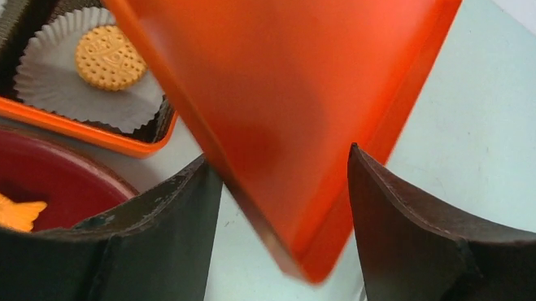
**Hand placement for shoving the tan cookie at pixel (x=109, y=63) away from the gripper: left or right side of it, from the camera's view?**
Right.

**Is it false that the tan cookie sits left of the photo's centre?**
No.

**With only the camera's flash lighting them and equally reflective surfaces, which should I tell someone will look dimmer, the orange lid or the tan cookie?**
The tan cookie.

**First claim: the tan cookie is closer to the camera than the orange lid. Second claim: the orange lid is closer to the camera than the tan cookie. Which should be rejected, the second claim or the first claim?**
The first claim.

